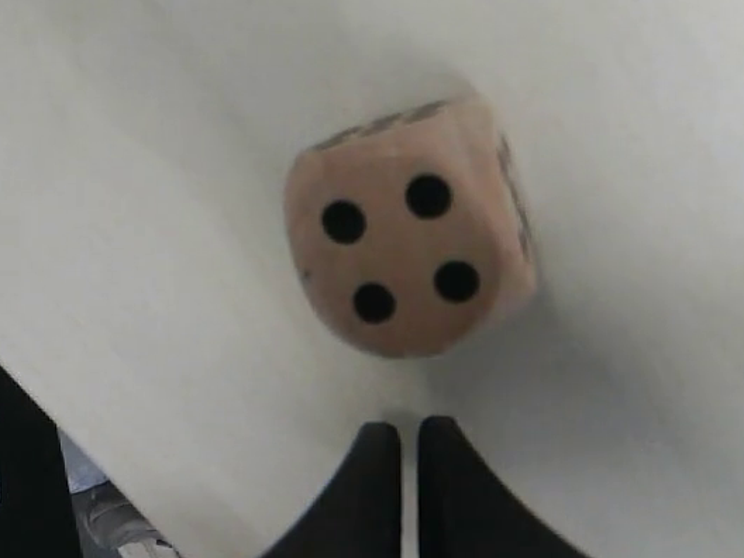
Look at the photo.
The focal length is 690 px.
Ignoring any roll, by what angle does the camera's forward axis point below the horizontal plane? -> 67 degrees
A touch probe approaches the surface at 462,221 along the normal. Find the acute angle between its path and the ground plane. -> 86 degrees
